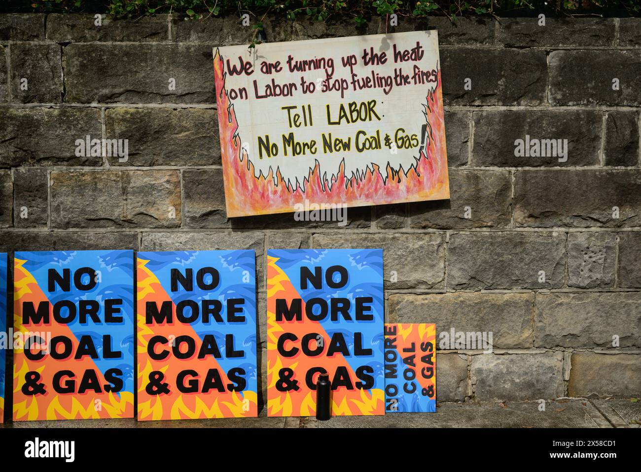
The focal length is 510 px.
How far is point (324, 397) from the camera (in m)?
3.125
